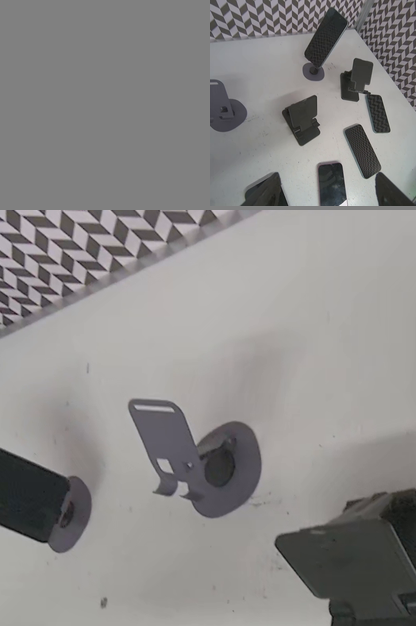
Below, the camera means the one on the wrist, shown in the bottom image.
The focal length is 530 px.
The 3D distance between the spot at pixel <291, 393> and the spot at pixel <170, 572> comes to 191 mm.
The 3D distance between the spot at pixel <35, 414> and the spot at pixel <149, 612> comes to 349 mm.
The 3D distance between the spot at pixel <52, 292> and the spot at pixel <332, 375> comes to 461 mm.
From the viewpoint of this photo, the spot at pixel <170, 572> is 490 mm away.
